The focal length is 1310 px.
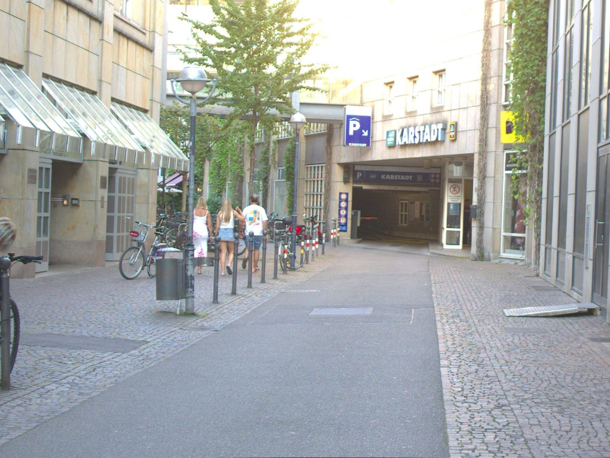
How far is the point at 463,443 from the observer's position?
842 centimetres

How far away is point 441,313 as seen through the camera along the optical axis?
18721mm

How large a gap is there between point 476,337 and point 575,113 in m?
10.9

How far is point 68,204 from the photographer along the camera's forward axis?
29.4 metres

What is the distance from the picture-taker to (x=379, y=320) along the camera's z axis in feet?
56.7

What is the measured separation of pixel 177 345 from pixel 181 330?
5.71 ft

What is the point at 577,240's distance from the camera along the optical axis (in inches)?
900

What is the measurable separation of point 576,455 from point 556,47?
74.0 ft

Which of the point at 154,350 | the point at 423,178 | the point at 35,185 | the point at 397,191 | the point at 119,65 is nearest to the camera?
the point at 154,350

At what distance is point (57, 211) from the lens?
26.7 meters

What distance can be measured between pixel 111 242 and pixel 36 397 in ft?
63.8

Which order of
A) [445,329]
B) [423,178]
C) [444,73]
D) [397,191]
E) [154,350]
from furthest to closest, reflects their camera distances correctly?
[397,191] → [423,178] → [444,73] → [445,329] → [154,350]

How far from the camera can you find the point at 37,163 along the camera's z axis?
24085 mm

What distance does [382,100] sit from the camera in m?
49.4

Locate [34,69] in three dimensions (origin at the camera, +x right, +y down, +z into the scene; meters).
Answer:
(-4.96, -2.90, 24.00)

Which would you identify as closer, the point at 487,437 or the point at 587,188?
the point at 487,437

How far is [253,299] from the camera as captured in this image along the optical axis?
71.5 ft

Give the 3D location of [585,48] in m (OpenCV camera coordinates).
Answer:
(5.15, -3.29, 23.92)

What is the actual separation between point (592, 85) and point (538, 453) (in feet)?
48.6

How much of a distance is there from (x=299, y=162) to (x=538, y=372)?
47.1 metres

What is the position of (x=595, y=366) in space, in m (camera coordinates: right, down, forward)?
(2.82, 1.32, 12.62)

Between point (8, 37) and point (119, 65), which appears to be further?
point (119, 65)

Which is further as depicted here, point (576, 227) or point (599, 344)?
point (576, 227)
